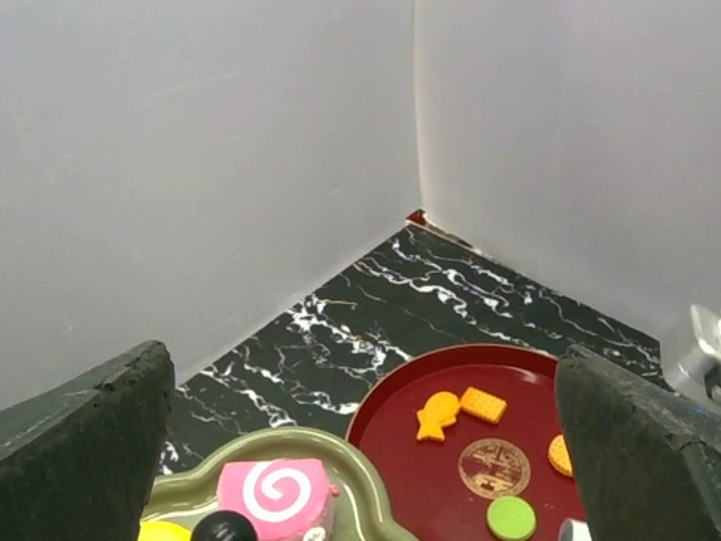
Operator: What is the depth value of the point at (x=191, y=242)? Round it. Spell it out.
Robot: Seventy-two centimetres
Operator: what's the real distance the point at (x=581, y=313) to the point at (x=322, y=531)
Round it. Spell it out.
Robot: Fifty-nine centimetres
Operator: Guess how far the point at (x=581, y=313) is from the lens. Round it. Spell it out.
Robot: Eighty-one centimetres
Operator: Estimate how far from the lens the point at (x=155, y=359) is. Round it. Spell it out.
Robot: Fourteen centimetres
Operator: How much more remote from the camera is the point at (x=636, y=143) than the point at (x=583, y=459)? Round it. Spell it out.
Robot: Fifty-seven centimetres
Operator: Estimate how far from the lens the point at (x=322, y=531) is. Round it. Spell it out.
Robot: Thirty-two centimetres
